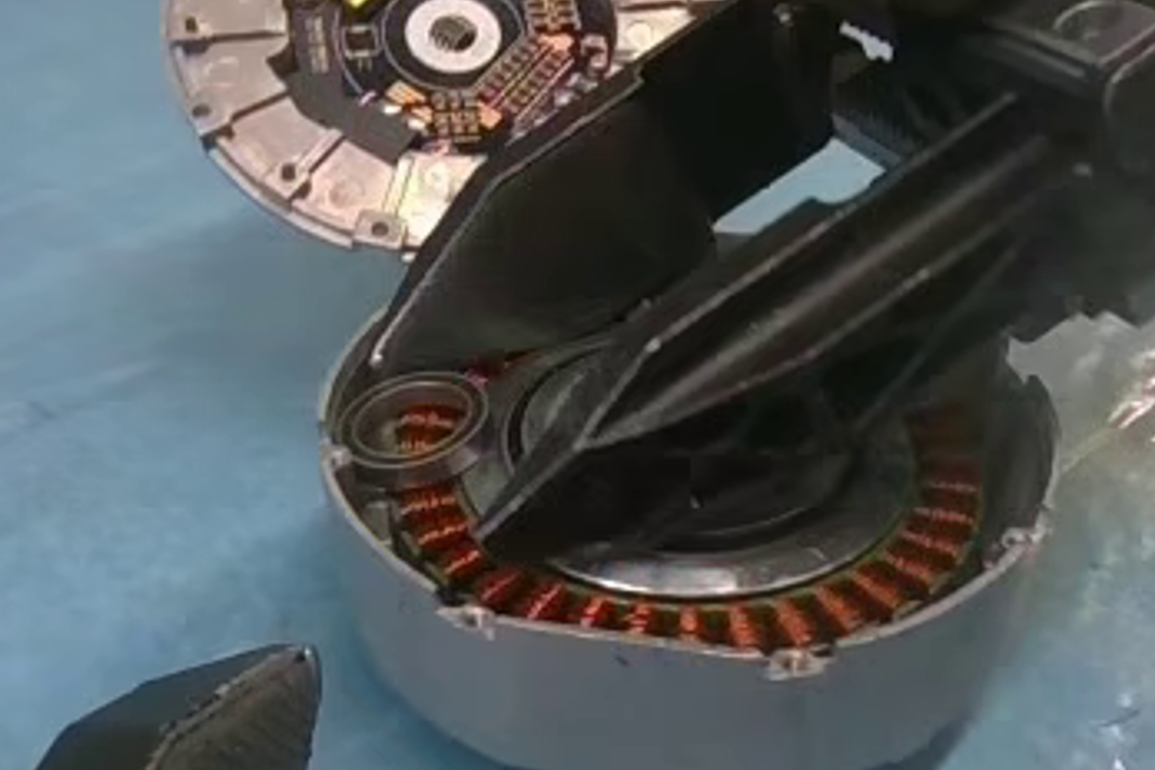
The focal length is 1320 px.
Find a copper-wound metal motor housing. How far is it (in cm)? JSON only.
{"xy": [798, 662], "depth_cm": 14.1}
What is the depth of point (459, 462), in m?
0.16
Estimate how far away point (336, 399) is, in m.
0.17
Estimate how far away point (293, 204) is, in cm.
19.7
